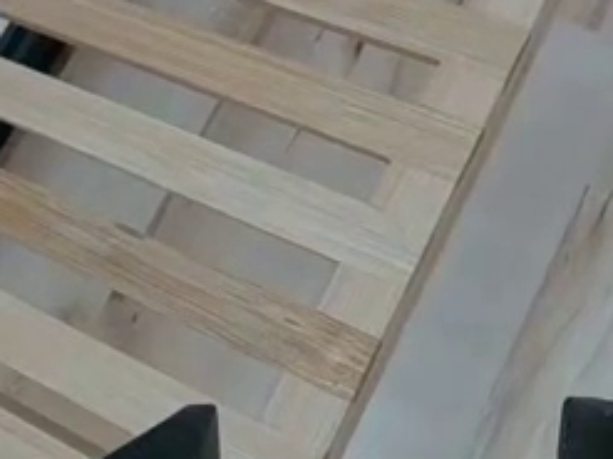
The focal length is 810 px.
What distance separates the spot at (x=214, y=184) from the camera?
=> 186 millimetres
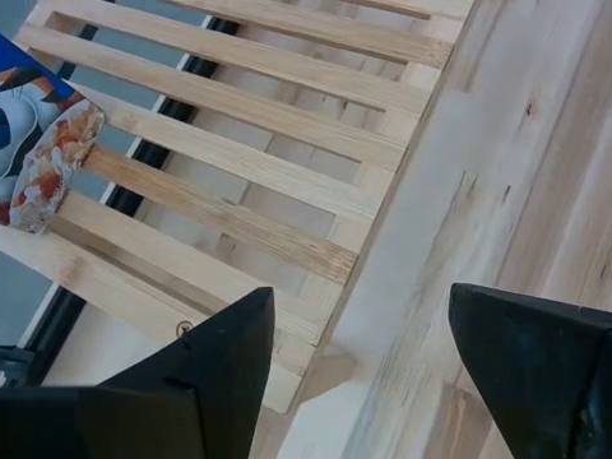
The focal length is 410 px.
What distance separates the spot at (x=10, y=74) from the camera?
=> 177 millimetres
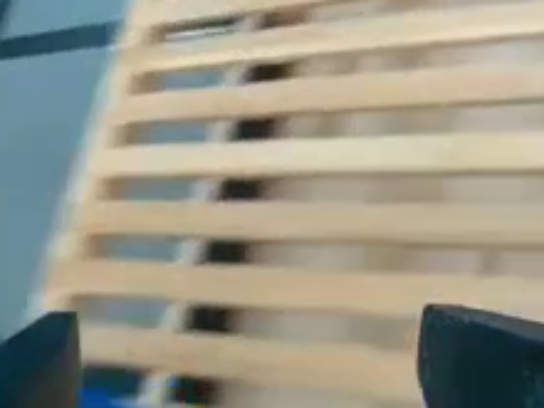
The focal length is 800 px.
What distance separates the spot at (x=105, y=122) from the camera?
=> 355 millimetres
